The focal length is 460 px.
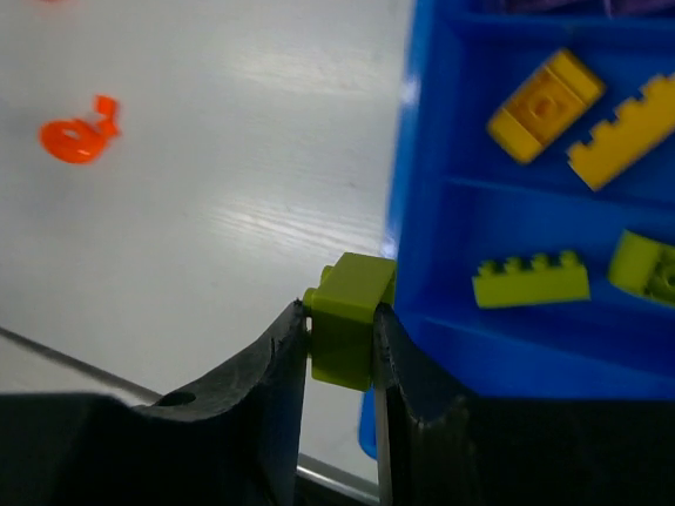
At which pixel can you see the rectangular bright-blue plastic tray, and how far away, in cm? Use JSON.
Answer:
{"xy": [409, 198], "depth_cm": 24.0}

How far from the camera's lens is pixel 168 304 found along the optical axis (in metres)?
0.444

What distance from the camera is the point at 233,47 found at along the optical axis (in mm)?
355

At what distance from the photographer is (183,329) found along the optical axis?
0.443 meters

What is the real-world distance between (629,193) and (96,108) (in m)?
0.428

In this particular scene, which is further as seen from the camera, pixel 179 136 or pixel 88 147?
pixel 88 147

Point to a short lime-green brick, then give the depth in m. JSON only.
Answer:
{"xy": [666, 269], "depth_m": 0.245}

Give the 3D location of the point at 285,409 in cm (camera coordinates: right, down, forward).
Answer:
(-1.1, 3.5, 10.3)

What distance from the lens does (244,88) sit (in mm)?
358

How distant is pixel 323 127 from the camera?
1.110ft

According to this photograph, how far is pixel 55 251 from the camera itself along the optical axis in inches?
19.53

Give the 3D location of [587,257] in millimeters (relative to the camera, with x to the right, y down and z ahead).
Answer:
(156, 3, 280)

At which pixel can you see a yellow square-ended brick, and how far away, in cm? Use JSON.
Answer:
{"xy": [545, 106], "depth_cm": 25.4}

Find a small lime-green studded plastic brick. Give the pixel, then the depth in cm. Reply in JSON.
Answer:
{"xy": [350, 308], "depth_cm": 13.3}

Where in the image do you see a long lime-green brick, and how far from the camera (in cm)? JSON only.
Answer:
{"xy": [531, 281], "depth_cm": 26.7}

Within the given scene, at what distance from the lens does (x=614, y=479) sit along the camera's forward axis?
0.029 meters

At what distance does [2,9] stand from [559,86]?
0.502 metres

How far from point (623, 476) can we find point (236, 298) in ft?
1.292

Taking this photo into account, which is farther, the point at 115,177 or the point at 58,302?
the point at 58,302

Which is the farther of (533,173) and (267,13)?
(267,13)

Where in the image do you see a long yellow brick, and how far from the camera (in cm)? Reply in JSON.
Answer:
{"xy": [636, 114], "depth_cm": 22.7}

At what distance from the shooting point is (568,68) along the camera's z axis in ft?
0.806
